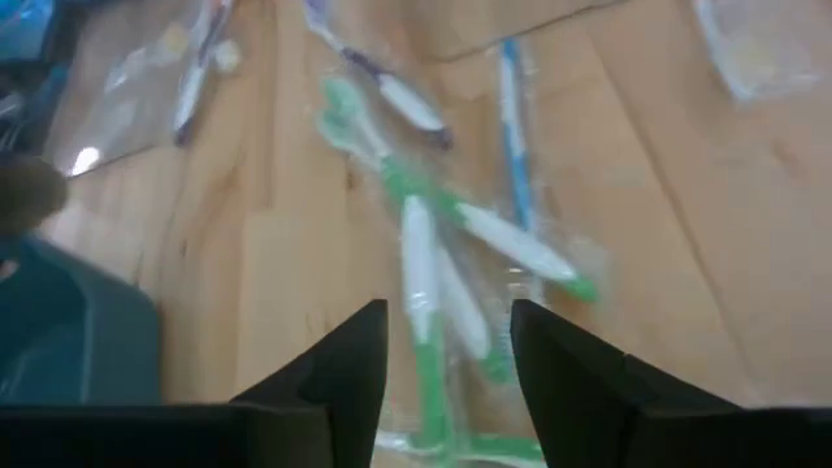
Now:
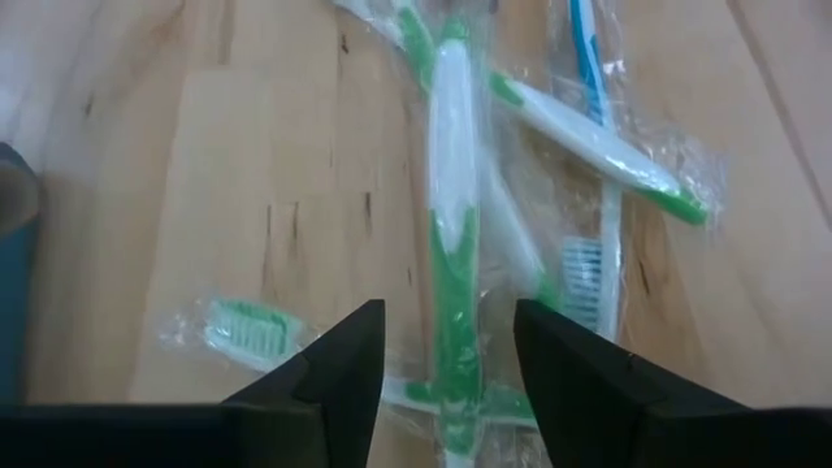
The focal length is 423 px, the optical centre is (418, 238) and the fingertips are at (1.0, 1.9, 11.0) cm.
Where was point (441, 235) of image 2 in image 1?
[416, 332]
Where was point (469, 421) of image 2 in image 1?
[445, 459]
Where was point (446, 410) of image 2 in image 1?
[429, 451]
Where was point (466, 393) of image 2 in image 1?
[441, 438]
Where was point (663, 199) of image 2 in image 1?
[568, 286]
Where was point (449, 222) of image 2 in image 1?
[421, 323]
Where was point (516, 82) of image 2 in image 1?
[463, 204]
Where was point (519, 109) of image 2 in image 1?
[465, 225]
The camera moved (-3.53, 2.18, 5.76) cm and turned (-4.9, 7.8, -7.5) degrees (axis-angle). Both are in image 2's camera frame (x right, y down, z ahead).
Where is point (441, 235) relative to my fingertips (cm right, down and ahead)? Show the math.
Same point in image 1: (416, 332)
Lens distortion: small
Corrected for the turn = (416, 332) rotated by (4.9, -7.8, 7.5) degrees = (349, 291)
Parallax in x = 349 − 441 = -92 px
Pixels from centre = 349 − 418 = -69 px
Depth = (focal length × move right − pixels from centre × move ahead) / parallax = (423 × (-3.53) − (-69) × 5.76) / (-92) = (-1493.19 − (-397.44)) / (-92) = -1095.75 / (-92) = 11.9 cm
Right of the camera = (x − centre x) × depth / focal length = (441 − 418) × 11.9 / 423 = 0.6 cm
Down from the camera = (y − centre y) × depth / focal length = (235 − 238) × 11.9 / 423 = -0.1 cm
Offset = (right, down, depth) − fingertips = (0.6, -0.1, 11.9) − (1.0, 1.9, 11.0) = (-0.4, -2.0, 0.9) cm
Between the fingers? maybe
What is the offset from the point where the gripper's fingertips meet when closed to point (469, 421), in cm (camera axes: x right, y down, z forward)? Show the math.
Same point in image 1: (445, 459)
Lens distortion: small
Corrected for the turn = (445, 459) rotated by (4.9, -7.8, 7.5) degrees = (362, 414)
Parallax in x = 362 − 469 = -107 px
Pixels from centre = 362 − 418 = -56 px
Depth = (focal length × move right − pixels from centre × move ahead) / parallax = (423 × (-3.53) − (-56) × 5.76) / (-107) = (-1493.19 − (-322.56)) / (-107) = -1170.63 / (-107) = 10.9 cm
Right of the camera = (x − centre x) × depth / focal length = (469 − 418) × 10.9 / 423 = 1.3 cm
Down from the camera = (y − centre y) × depth / focal length = (421 − 238) × 10.9 / 423 = 4.7 cm
Offset = (right, down, depth) − fingertips = (1.3, 4.7, 10.9) − (1.0, 1.9, 11.0) = (0.3, 2.8, -0.1) cm
Between the fingers? no
